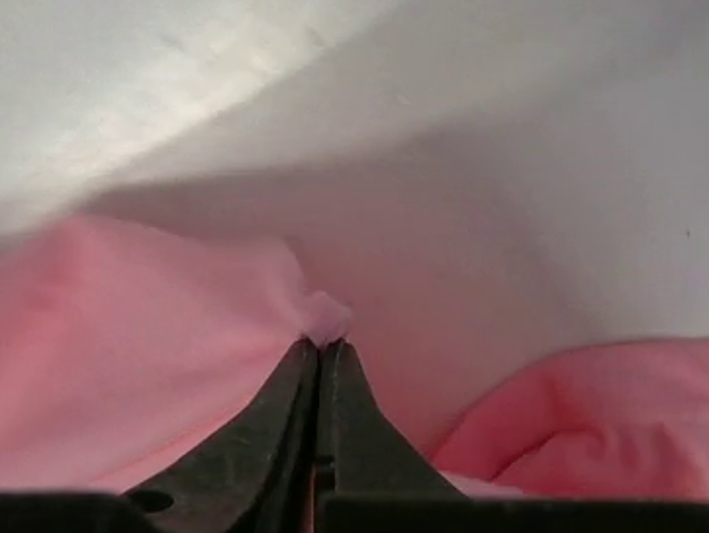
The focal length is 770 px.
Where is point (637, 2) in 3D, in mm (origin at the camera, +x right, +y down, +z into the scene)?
(75, -69, 202)

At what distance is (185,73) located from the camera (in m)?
0.23

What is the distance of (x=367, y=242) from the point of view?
9.44 inches

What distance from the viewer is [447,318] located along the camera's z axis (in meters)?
0.24

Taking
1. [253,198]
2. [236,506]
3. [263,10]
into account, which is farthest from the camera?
[253,198]

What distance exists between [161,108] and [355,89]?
60mm

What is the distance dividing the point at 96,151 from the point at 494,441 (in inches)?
6.24

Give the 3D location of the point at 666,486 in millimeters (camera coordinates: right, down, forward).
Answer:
(99, 70, 244)

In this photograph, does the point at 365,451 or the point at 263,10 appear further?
the point at 263,10

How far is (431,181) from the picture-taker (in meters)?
0.23

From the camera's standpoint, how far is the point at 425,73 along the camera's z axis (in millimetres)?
218

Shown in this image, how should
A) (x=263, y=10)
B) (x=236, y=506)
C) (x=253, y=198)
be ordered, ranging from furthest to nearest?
(x=253, y=198)
(x=263, y=10)
(x=236, y=506)

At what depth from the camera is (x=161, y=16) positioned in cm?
22.4

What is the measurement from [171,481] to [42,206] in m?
0.20

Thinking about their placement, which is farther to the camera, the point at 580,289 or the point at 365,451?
the point at 580,289

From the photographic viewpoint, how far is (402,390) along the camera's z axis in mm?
257

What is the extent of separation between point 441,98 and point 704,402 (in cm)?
12.4

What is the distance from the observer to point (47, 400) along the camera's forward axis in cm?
26.5

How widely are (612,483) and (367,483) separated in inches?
7.48

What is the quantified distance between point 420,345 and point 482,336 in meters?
0.02

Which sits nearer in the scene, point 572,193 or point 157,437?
point 572,193

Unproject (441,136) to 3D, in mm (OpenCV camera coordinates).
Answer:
(25, -38, 224)

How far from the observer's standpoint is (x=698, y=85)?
0.21 meters
